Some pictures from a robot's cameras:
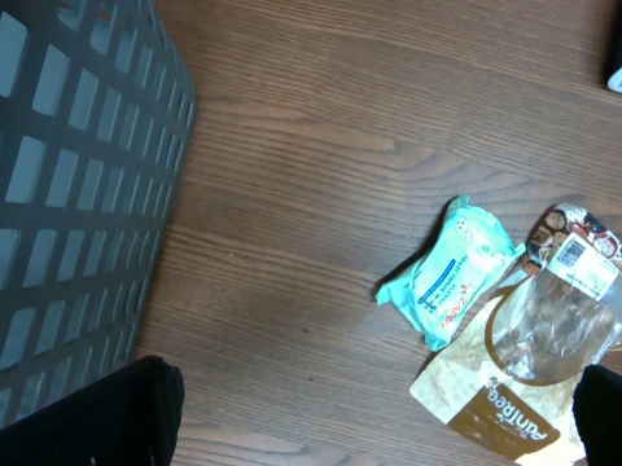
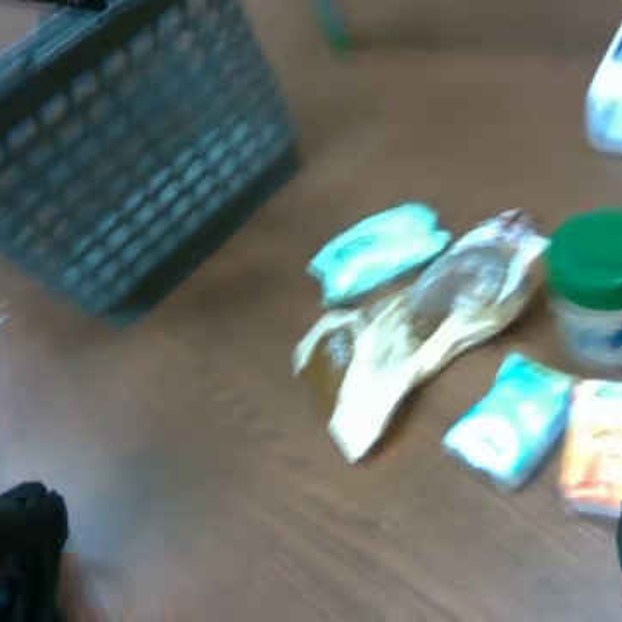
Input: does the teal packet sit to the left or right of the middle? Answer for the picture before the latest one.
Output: right
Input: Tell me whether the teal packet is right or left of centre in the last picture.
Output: right
